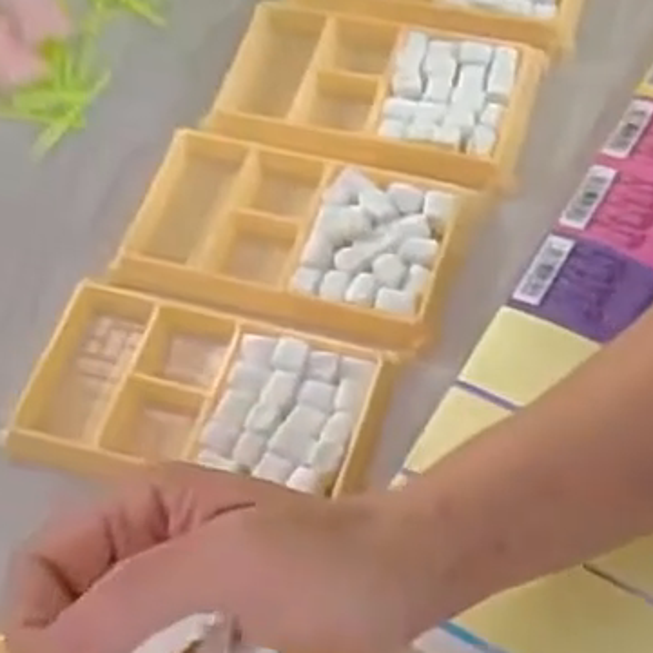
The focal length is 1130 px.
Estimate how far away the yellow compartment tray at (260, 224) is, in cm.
45.9
